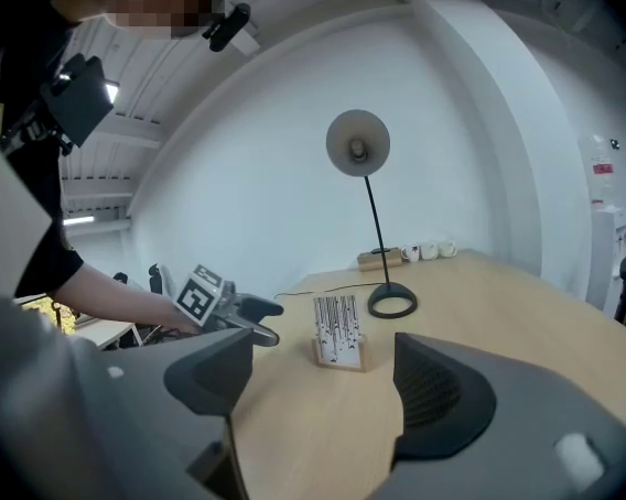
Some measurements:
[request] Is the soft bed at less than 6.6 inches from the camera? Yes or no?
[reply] No soft bed in view, so I can't say.
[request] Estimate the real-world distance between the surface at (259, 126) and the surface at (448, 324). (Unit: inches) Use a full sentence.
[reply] A straight line from the surface at (259, 126) to the surface at (448, 324) would be 59.8 inches long.
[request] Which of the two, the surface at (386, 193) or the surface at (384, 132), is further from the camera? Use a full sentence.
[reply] Out of the surface at (386, 193) and the surface at (384, 132), the one further from the camera is the surface at (386, 193).
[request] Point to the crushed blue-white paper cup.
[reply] I don't see a crushed blue-white paper cup.
